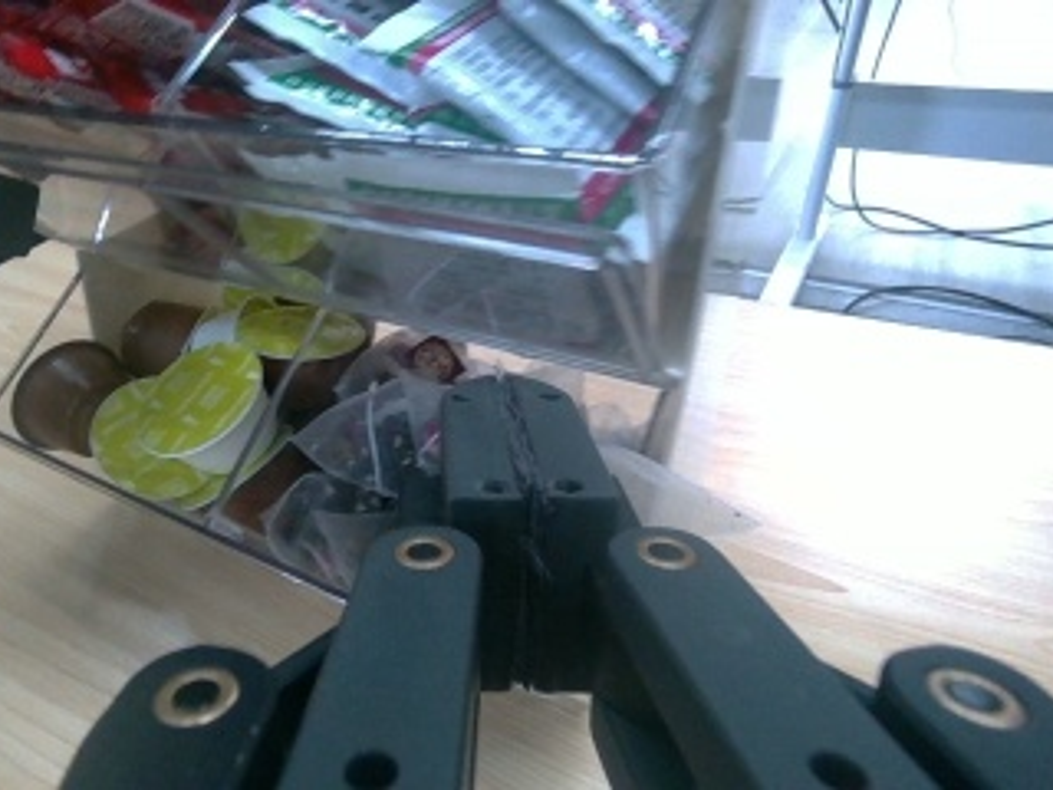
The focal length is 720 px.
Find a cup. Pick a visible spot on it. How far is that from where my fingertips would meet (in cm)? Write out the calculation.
Where the fingertips would meet: pixel (496, 436), depth ≈ 11.2 cm
Cup: pixel (74, 373), depth ≈ 30.1 cm
Forward = object depth - fingertip depth = 30.1 - 11.2 = 18.9 cm
Right of the fingertips ≈ -16.3 cm
Down from the fingertips ≈ -1.5 cm
Straight-line distance = √(forward² + right² + down²) = √(18.9² + (-16.3)² + (-1.5)²) = 25.0 cm
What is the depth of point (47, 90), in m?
0.191
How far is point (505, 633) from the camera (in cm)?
8.3
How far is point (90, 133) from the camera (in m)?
0.202
